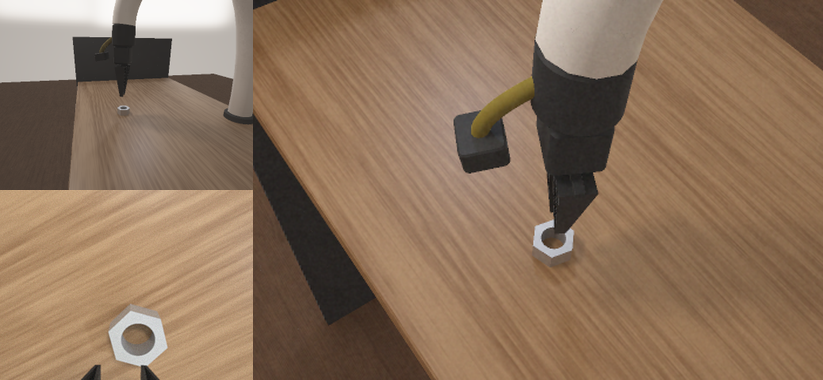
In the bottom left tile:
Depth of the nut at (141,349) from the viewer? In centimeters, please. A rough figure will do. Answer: The nut at (141,349) sits about 18 centimeters away.
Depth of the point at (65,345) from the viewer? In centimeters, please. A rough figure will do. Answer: The point at (65,345) sits about 19 centimeters away.
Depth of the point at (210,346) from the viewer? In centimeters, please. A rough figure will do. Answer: The point at (210,346) sits about 19 centimeters away.
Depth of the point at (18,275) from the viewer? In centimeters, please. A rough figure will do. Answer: The point at (18,275) sits about 18 centimeters away.
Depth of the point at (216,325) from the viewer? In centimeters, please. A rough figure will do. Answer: The point at (216,325) sits about 19 centimeters away.
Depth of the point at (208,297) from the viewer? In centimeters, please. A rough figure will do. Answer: The point at (208,297) sits about 19 centimeters away.
